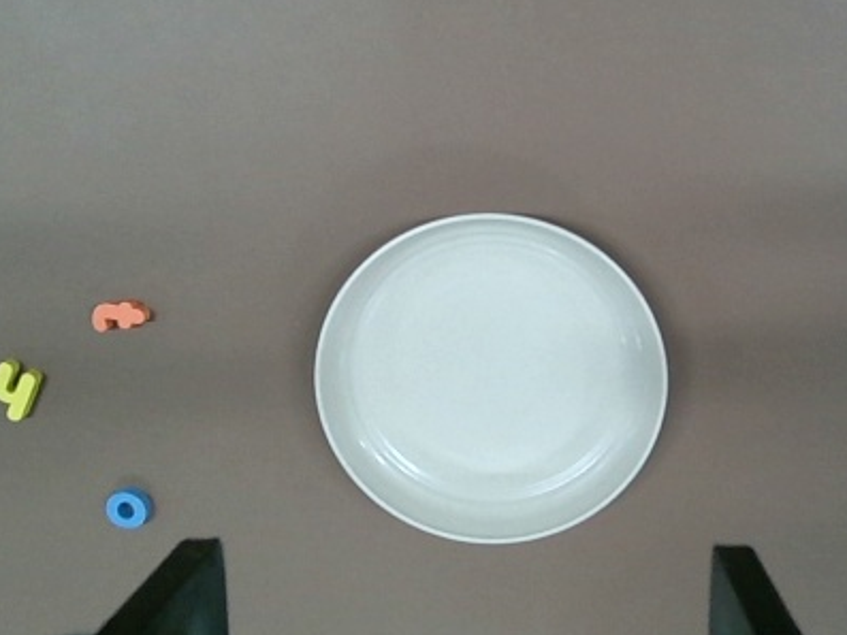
**Quick check: width of the plate (metres)? Roughly is fine. Tell me briefly.**
Width-wise, the plate comes in at 0.20 m.

